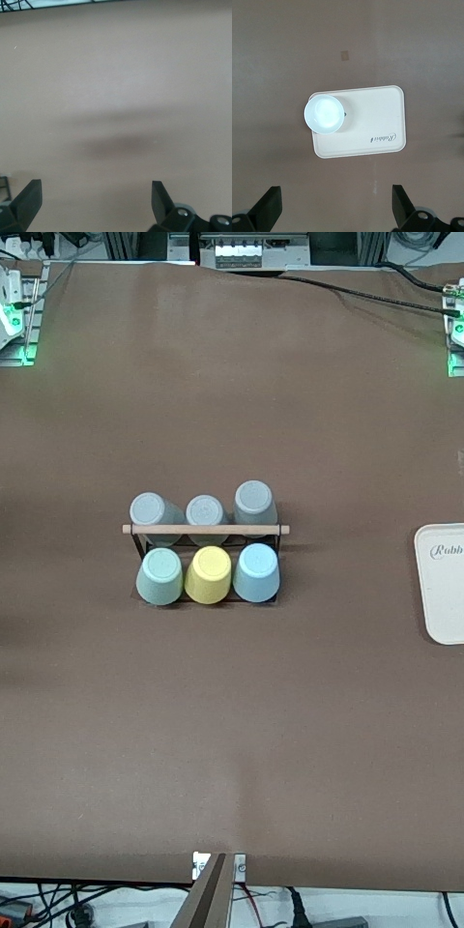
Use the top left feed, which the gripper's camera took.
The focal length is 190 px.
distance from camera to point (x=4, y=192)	20 inches.
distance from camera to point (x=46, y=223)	21 inches.
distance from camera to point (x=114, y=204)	21 inches.
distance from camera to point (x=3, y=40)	19 inches.
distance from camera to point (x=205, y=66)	20 inches.
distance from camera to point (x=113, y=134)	20 inches.
